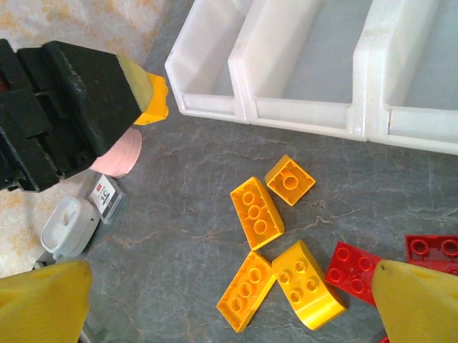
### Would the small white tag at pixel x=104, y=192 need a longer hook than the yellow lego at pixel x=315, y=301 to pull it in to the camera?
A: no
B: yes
B: yes

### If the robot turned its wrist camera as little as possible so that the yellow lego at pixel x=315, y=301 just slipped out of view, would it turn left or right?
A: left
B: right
A: left

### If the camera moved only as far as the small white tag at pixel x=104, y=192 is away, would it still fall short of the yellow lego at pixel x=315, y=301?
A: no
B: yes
A: no

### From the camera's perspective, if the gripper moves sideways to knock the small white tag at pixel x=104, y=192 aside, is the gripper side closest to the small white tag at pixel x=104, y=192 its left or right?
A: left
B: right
A: left

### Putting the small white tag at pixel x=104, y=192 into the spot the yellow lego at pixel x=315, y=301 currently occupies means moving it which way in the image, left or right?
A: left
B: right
B: right

